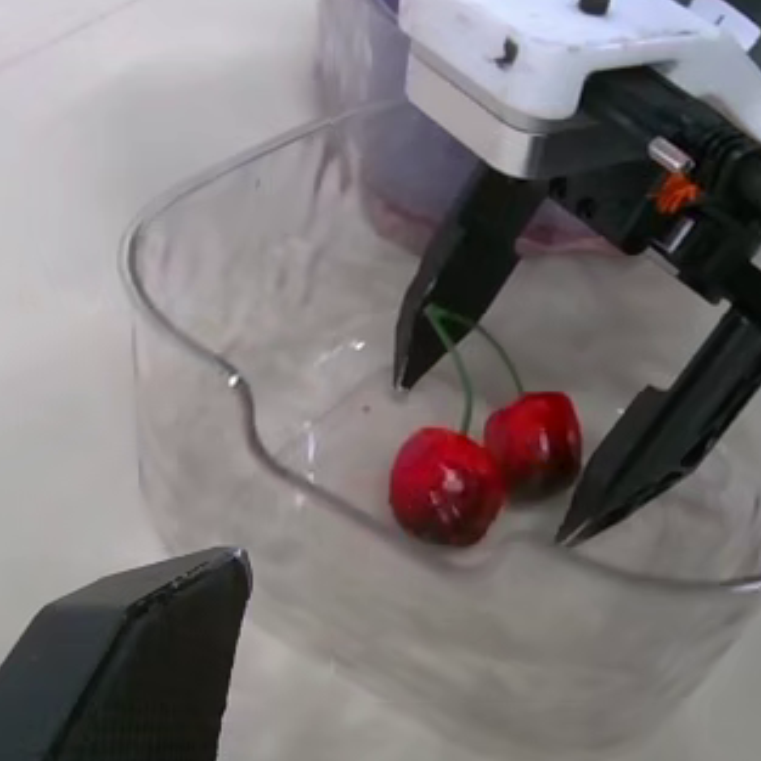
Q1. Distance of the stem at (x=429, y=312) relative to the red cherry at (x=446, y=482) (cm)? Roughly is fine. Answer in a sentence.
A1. Between the red cherry at (x=446, y=482) and the stem at (x=429, y=312), the distance is 6 cm.

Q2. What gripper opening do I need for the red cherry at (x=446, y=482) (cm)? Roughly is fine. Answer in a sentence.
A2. From the image, the width of the red cherry at (x=446, y=482) is estimated at 3 cm.

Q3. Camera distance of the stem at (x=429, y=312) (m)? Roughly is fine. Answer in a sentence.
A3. The z-distance from the camera to the stem at (x=429, y=312) is 0.28 m.

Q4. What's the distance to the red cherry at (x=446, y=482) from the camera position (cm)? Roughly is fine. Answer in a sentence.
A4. The distance from the camera to the red cherry at (x=446, y=482) is 25 cm.

